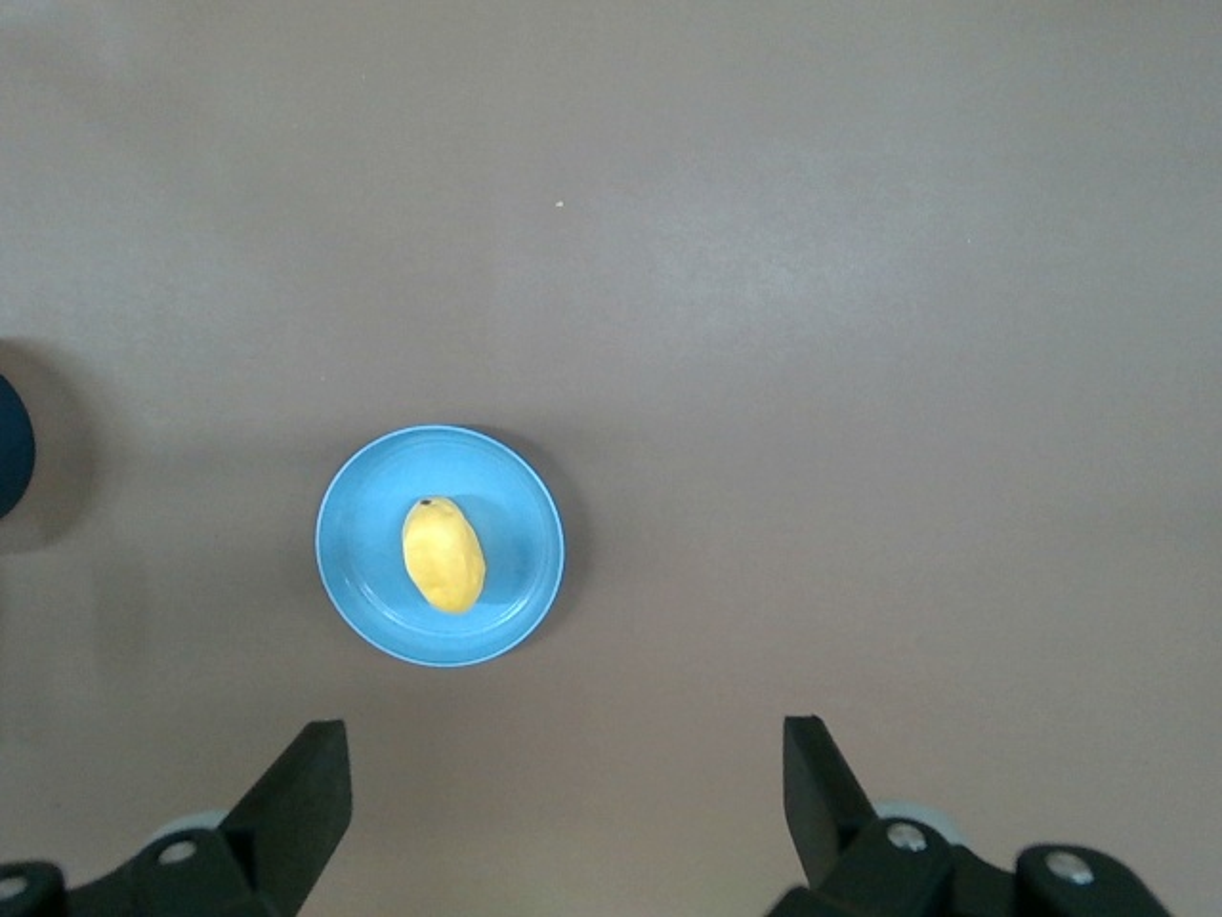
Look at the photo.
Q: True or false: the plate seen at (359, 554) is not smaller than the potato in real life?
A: true
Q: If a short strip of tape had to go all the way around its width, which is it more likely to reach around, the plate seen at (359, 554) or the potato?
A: the potato
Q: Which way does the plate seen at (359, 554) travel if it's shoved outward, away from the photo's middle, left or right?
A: left
